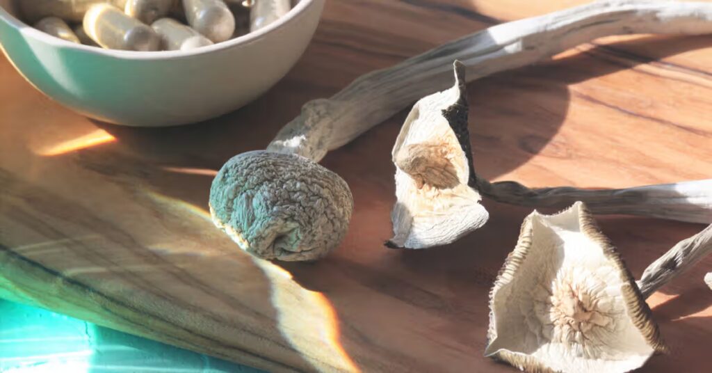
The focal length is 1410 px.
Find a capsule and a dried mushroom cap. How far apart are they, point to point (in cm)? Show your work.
Capsule: pixel (178, 35), depth: about 34.3 cm
Dried mushroom cap: pixel (435, 172), depth: about 32.7 cm
Offset in the image plane: about 7.0 cm
Depth offset = 34.3 - 32.7 = 1.6 cm
Straight-line distance = sqrt(offset in the image plane^2 + depth offset^2) = sqrt(7.0^2 + 1.6^2) = 7.2 cm
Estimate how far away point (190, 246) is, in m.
0.332
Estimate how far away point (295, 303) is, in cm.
32.0
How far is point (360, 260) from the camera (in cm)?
33.0
